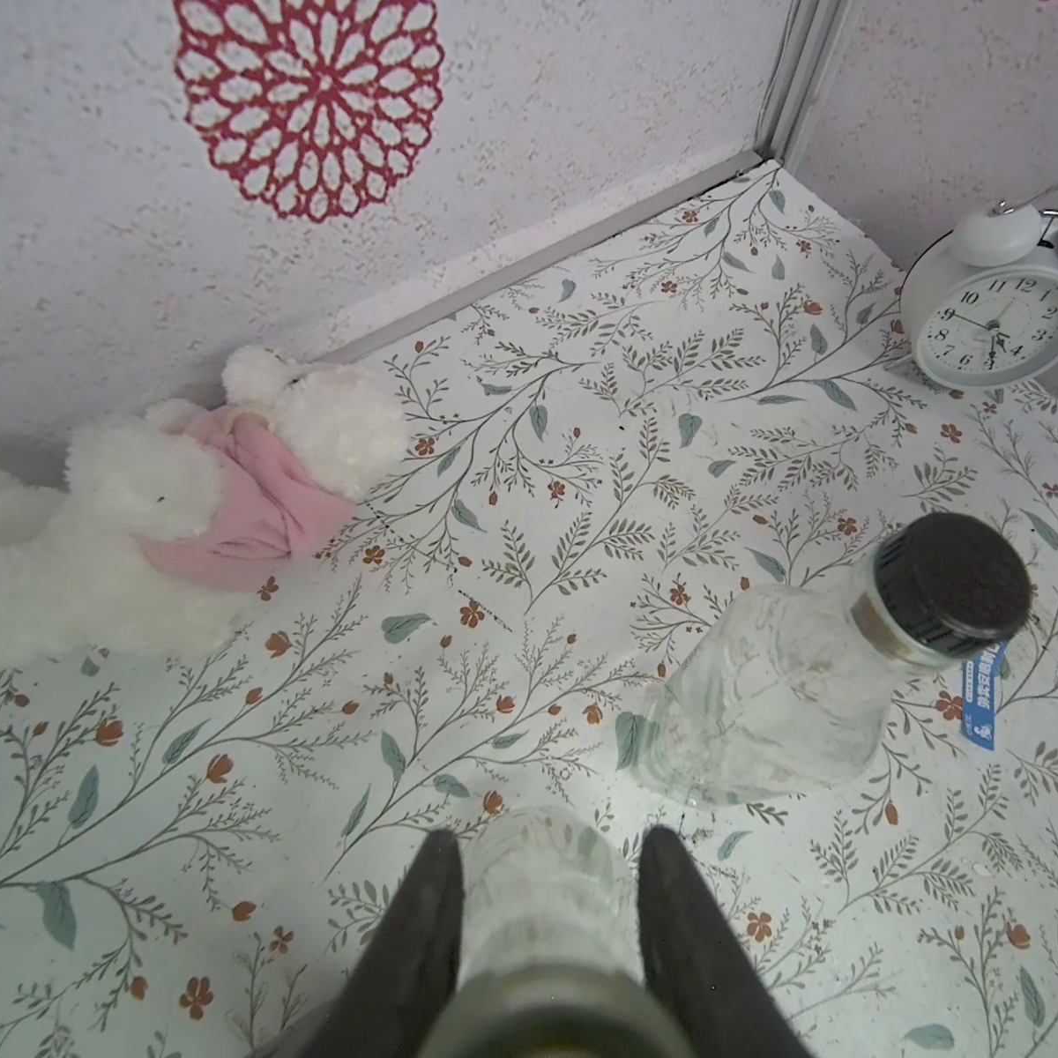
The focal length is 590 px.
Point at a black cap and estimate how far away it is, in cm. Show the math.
Pixel: (950, 575)
Opposite edges: (896, 622), (1012, 546)
Span in the image = √((1012 − 896)² + (622 − 546)²) = 139 px
Real span ≈ 3.0 cm
Distance = focal length × real span / span in the image = 590 × 3.0 / 139 = 12.7 cm
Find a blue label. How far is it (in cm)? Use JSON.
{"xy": [974, 729], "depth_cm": 36.6}
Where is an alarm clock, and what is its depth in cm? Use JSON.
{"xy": [998, 288], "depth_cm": 40.9}
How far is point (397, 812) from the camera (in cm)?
34.1
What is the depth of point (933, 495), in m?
0.436
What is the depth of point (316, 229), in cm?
43.6
